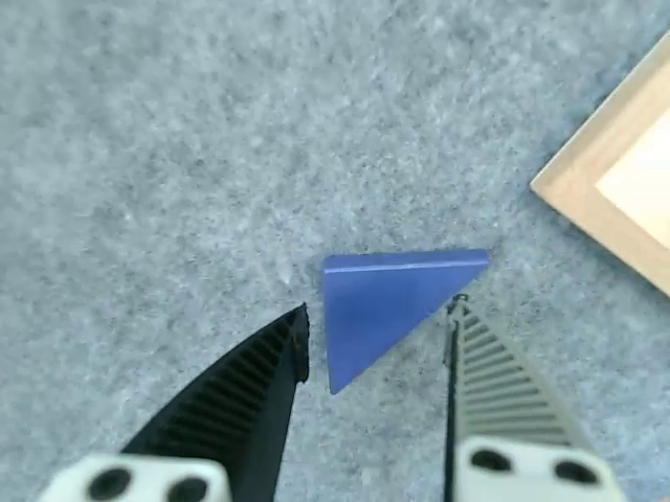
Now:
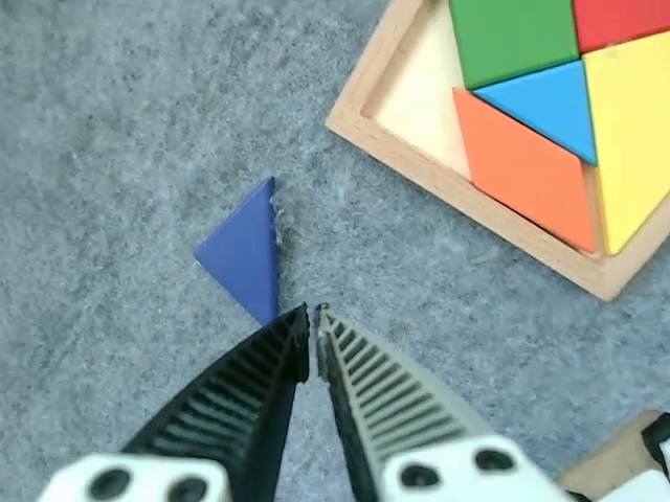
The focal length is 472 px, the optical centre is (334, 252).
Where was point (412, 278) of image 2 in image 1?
[574, 354]
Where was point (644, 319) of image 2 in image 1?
out of view
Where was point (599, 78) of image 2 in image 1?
out of view
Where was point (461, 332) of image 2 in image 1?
[607, 401]
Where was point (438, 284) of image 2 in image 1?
[599, 359]
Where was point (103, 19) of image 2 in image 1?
out of view
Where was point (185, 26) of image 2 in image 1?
[340, 25]
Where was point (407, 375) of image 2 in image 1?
on the gripper
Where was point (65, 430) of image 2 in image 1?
out of view
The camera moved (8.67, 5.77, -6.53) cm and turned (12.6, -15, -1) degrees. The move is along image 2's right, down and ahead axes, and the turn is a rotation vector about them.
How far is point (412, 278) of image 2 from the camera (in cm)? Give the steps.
Same point in image 1: (574, 354)
Lens distortion: small
With the camera's turn undone = (574, 354) rotated by (-12.6, 15, 1) degrees = (788, 513)
Shift in x = 788 - 412 = 376 px
Pixels from centre = 788 - 334 = 454 px
Depth = (focal length * move right - pixels from centre * move ahead) / shift = (472 * 8.67 - 454 * (-6.53)) / 376 = (4092.24 - (-2964.62)) / 376 = 7056.86 / 376 = 18.8 cm
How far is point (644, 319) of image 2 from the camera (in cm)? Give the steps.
Same point in image 1: out of view, so can't triangulate
Depth by eye ≈ 17.6 cm
